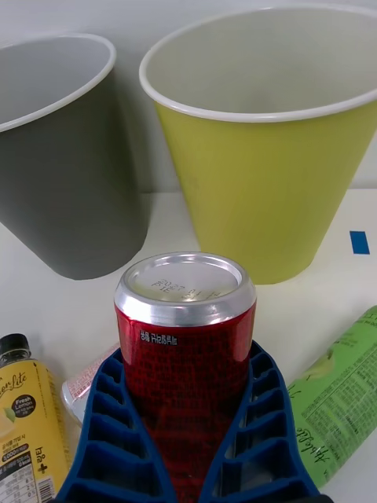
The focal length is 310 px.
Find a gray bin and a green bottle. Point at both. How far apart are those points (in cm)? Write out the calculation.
Gray bin: at (67, 177), depth ≈ 28.1 cm
Green bottle: at (331, 409), depth ≈ 22.7 cm
Offset across the image ≈ 28.6 cm
Depth offset = 28.1 − 22.7 = 5.4 cm
Distance = √(offset across the image² + depth offset²) = √(28.6² + 5.4²) = 29.1 cm
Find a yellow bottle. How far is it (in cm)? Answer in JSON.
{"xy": [34, 454], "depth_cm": 24.1}
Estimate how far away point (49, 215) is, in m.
0.309
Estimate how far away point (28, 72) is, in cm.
35.6
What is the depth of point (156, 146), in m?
0.433
